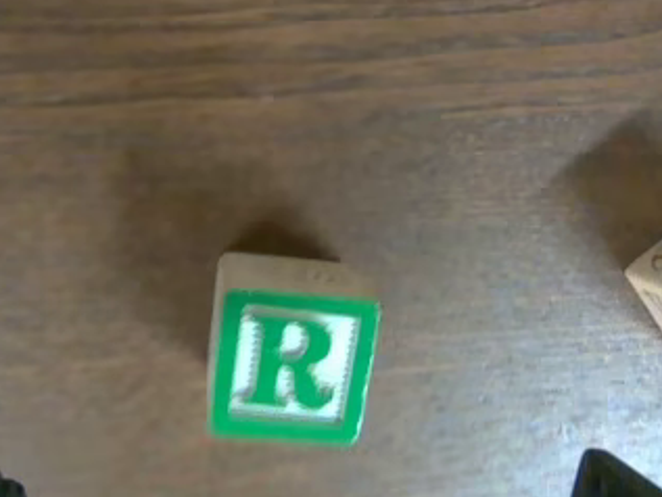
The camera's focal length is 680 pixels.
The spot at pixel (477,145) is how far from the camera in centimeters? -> Around 16.3 centimeters.
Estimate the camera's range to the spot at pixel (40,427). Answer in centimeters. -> Around 15.6 centimeters.
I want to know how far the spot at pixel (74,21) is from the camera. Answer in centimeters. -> Around 14.2 centimeters.
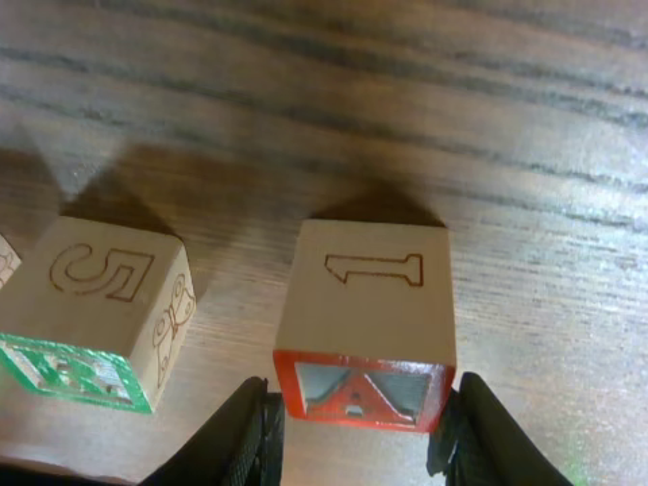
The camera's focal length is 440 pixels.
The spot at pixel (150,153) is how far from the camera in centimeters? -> Around 8.6 centimeters.
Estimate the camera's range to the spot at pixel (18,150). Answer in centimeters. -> Around 9.1 centimeters.
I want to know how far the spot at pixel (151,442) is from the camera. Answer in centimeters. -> Around 22.8 centimeters.
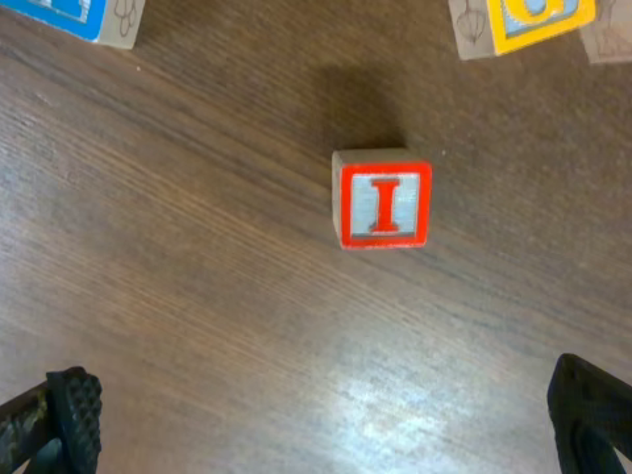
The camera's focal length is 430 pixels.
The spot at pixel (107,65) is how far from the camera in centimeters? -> Around 15.3 centimeters.
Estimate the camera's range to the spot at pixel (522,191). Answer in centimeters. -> Around 17.6 centimeters.
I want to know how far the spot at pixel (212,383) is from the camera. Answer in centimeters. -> Around 20.1 centimeters.
